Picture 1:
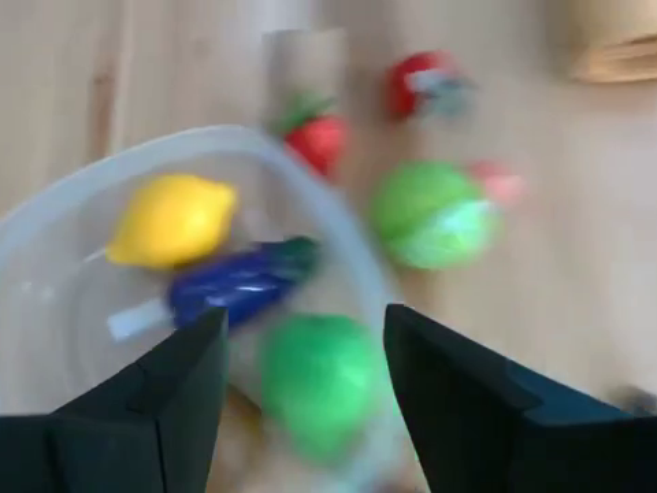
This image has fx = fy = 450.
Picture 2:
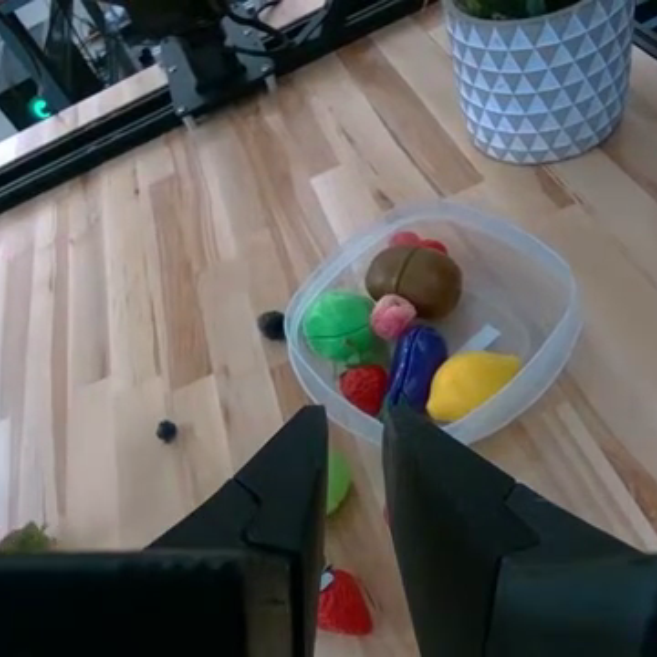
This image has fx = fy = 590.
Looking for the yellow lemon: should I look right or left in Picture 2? right
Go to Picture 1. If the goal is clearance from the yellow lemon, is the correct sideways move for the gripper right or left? right
